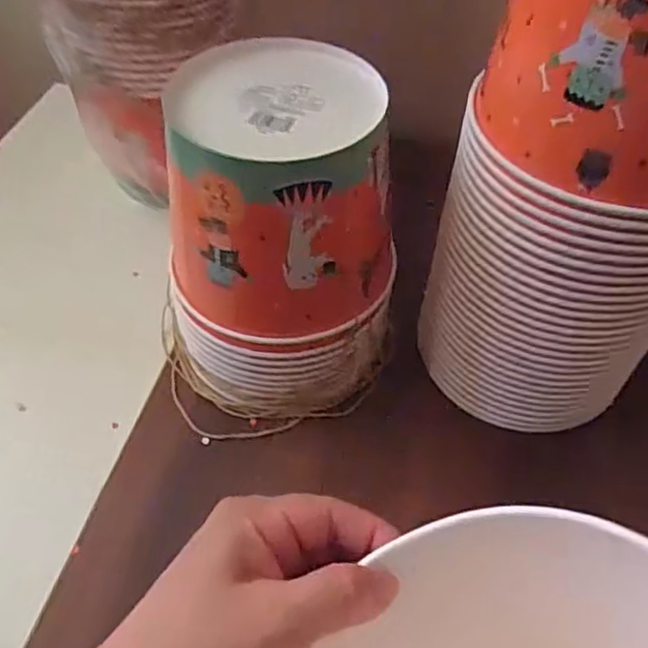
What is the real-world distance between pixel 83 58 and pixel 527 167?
0.371 meters

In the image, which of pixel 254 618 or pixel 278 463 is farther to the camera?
pixel 278 463

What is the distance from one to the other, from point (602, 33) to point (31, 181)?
53.9 cm

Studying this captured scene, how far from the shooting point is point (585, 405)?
1.575ft

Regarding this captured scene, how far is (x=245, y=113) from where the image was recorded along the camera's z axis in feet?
1.253

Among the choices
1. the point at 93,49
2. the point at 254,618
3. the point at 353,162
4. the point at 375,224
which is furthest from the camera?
the point at 93,49

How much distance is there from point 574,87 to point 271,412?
29.9cm

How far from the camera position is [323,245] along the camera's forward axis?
0.381 m

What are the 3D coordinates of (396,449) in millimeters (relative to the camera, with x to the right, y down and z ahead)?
(55, 95, 487)

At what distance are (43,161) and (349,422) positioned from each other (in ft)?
1.343

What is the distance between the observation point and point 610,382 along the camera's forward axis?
0.477 m

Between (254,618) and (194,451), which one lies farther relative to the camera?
(194,451)

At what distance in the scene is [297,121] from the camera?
37.4 cm

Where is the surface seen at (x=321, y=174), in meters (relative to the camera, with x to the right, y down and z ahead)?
(-0.001, -0.082, 0.350)

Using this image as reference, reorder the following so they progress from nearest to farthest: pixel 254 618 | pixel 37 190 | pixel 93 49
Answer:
pixel 254 618
pixel 93 49
pixel 37 190

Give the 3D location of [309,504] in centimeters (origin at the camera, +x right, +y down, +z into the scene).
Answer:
(-0.6, 7.2, 25.6)

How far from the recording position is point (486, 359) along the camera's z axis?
1.563 feet

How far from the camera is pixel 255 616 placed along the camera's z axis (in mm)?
215

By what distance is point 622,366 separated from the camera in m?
0.463

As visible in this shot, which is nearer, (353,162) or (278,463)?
(353,162)

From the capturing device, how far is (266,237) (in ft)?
1.198

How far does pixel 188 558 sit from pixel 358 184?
223 millimetres

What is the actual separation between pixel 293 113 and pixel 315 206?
2.51 inches
